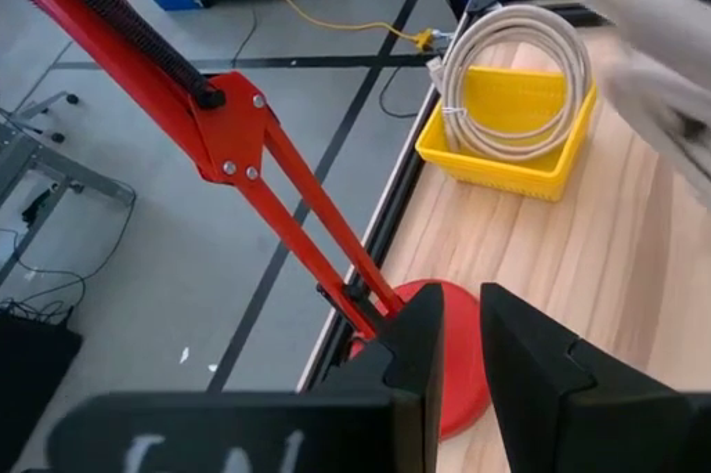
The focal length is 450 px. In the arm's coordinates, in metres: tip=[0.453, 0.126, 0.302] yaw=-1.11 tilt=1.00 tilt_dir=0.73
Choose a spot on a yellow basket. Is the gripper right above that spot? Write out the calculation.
Yellow basket: pixel (512, 97)
Where the gripper would land: (592, 457)
Offset right in the image ≈ -0.006 m
Offset up in the image ≈ 0.335 m
Image right, in the arm's axes = (cos(yaw), sin(yaw)) = (cos(-1.11), sin(-1.11)) = (0.445, -0.896)
Image up, in the arm's axes = (-sin(yaw), cos(yaw)) = (0.896, 0.445)
Move = offset right × image right + offset up × image up = -0.006 × (0.445, -0.896) + 0.335 × (0.896, 0.445) = (0.297, 0.154) m
New position = tip + move = (0.453, 0.126) + (0.297, 0.154) = (0.750, 0.280) m
Length of the move = √(0.297² + 0.154²) = 0.335 m
Lined up (within 0.02 m)? 0.335 ≥ 0.02, so no
